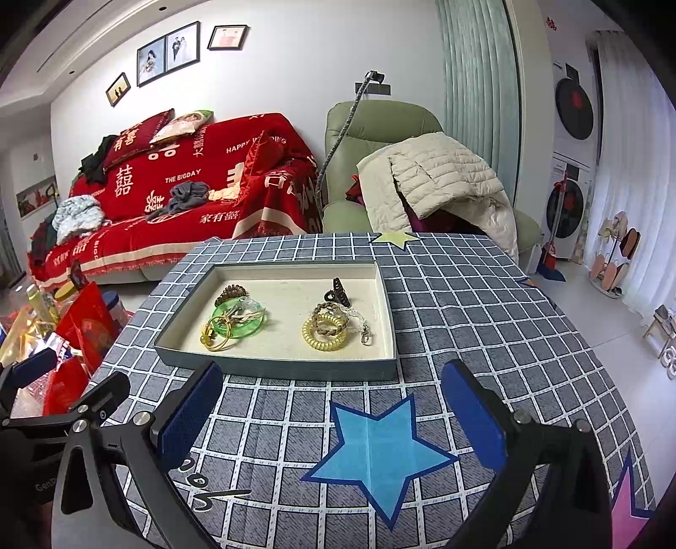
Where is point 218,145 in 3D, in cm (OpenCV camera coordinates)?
(-76.6, -97.2, 146.0)

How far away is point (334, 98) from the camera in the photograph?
59.31 inches

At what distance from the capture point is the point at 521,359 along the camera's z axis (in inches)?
10.36

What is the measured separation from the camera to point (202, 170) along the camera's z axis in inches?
58.96

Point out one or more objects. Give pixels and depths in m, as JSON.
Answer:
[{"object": "tray", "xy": [275, 366], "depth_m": 0.259}]

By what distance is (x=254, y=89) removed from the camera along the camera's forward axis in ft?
4.773

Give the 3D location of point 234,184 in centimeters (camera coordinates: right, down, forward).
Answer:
(-61.0, -65.7, 147.4)

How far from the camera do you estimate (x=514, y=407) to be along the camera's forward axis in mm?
210

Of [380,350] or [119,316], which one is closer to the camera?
[380,350]

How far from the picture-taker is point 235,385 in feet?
0.872

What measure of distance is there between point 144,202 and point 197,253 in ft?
5.055

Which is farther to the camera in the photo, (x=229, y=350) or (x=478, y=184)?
(x=478, y=184)

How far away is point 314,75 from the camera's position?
141.0 centimetres

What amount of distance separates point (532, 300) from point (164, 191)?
2063 mm

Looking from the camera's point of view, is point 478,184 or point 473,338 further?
point 478,184

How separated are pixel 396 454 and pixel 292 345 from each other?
0.589ft

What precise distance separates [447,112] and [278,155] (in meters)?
1.291

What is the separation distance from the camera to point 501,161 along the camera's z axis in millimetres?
1038
